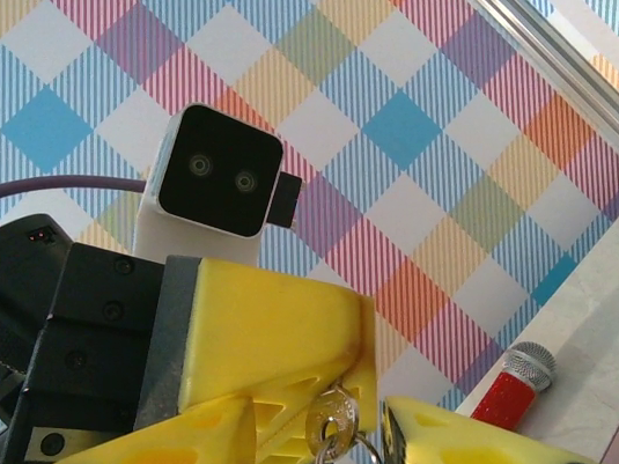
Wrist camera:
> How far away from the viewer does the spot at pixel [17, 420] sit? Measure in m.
0.12
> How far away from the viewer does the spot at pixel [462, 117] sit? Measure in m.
0.68
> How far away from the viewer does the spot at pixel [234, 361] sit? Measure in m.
0.09
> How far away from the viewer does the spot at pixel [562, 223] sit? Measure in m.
0.68
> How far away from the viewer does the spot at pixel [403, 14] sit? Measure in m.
0.68
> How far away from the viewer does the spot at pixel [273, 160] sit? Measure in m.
0.18
